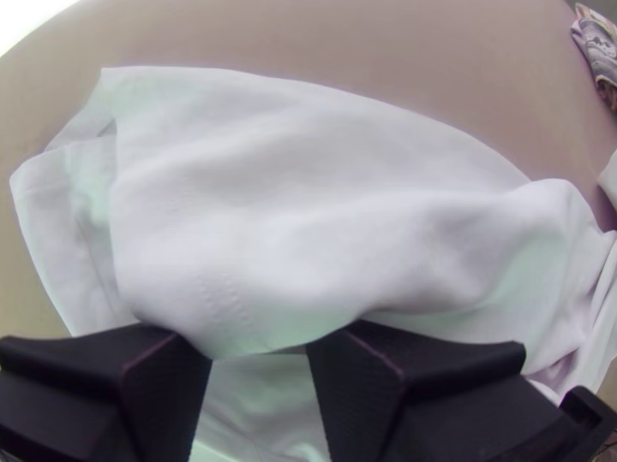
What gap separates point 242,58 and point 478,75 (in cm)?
16.9

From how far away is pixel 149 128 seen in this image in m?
0.121

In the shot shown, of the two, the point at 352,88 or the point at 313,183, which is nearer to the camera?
the point at 313,183

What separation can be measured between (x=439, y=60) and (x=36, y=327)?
0.316 meters

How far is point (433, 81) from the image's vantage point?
164mm

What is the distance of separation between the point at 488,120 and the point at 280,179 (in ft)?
0.512

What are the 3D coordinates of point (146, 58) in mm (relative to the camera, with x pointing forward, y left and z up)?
(140, 95, 109)

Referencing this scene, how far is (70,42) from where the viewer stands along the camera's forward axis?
13.3cm

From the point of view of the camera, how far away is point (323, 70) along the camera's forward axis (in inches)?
6.03

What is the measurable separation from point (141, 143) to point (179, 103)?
0.090 ft

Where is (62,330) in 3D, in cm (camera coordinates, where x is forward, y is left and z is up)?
(11.7, 13.7, -5.8)

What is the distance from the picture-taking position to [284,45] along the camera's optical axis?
152mm

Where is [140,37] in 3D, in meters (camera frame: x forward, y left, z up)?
(0.141, 0.104, 0.131)

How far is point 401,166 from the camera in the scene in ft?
0.441

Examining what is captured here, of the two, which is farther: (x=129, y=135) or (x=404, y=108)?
(x=404, y=108)

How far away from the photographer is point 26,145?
0.402ft

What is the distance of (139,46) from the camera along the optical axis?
0.140 meters

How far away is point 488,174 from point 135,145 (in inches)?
7.36

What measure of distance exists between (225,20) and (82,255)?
16.6 cm

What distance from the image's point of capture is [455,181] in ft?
0.451

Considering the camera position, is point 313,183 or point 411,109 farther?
point 411,109
